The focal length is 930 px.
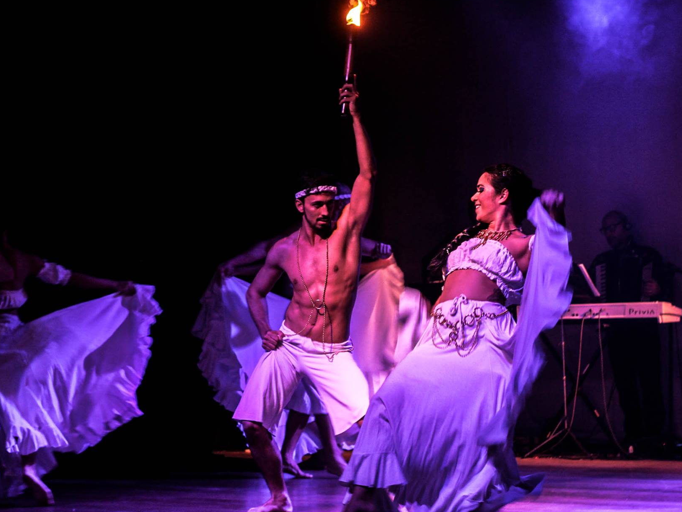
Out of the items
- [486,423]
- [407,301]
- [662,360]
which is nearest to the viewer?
[486,423]

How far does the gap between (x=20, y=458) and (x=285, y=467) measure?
195cm

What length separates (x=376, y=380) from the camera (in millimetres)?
5994

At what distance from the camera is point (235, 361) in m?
6.64

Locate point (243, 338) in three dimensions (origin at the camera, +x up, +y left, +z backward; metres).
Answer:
(-0.59, 0.71, -6.67)

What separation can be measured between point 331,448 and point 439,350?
2045 millimetres

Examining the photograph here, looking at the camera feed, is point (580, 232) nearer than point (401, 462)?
No

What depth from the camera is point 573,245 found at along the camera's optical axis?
9502 mm

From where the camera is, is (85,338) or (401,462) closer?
(401,462)

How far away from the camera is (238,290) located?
666 cm

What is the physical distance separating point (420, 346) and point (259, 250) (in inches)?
117

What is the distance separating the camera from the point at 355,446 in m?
3.70

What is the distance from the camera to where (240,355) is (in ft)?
21.8

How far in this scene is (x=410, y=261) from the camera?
10.0 metres

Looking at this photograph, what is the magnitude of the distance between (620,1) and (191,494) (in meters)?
6.61

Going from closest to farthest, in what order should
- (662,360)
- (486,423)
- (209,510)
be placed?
(486,423)
(209,510)
(662,360)

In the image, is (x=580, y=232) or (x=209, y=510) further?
(x=580, y=232)

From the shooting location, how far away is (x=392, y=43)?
33.5 feet

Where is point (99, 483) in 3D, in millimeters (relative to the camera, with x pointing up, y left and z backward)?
(-1570, 1668, -6374)

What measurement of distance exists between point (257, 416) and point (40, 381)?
67.8 inches

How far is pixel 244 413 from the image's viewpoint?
4.89 meters

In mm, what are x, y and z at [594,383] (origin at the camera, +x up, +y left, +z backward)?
(-1270, -2530, -9246)

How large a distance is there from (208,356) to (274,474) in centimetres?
192
